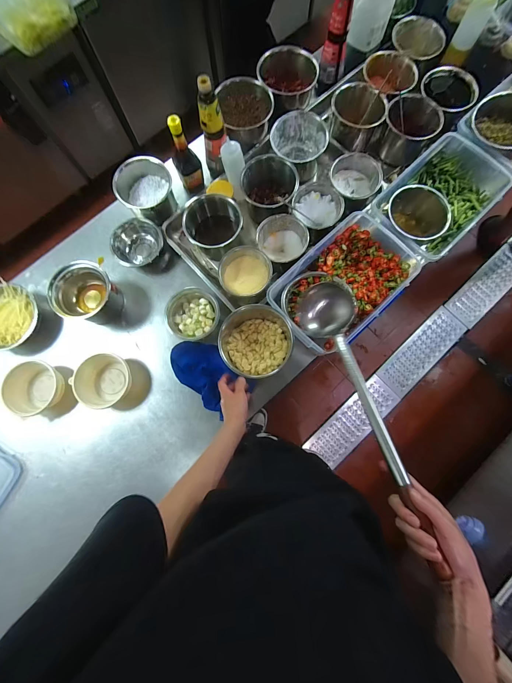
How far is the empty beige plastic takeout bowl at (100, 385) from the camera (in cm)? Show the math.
Edge pixels: (68, 381), (131, 381)
True span ≈ 17.0 cm
Span in the image = 131 - 68 = 63 px
Focal length ≈ 280 px
Depth = focal length * true span / span in the image = 280 * 17.0 / 63 = 75.6 cm
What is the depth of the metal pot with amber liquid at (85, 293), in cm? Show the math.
Edge pixels: (47, 296), (123, 296)
True span ≈ 21.0 cm
Span in the image = 123 - 47 = 76 px
Depth = focal length * true span / span in the image = 280 * 21.0 / 76 = 77.4 cm
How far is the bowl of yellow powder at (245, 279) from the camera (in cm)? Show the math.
Edge pixels: (242, 246), (242, 305)
True span ≈ 16.7 cm
Span in the image = 305 - 246 = 59 px
Depth = focal length * true span / span in the image = 280 * 16.7 / 59 = 79.3 cm
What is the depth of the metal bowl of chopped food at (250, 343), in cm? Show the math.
Edge pixels: (255, 304), (255, 382)
True span ≈ 20.3 cm
Span in the image = 382 - 304 = 78 px
Depth = focal length * true span / span in the image = 280 * 20.3 / 78 = 72.9 cm
